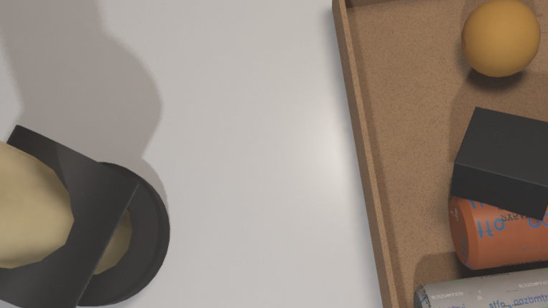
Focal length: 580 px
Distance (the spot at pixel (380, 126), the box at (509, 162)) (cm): 15.2
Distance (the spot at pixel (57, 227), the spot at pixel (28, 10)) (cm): 35.6
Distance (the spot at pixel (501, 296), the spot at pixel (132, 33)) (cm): 45.5
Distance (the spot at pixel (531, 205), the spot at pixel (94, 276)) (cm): 39.4
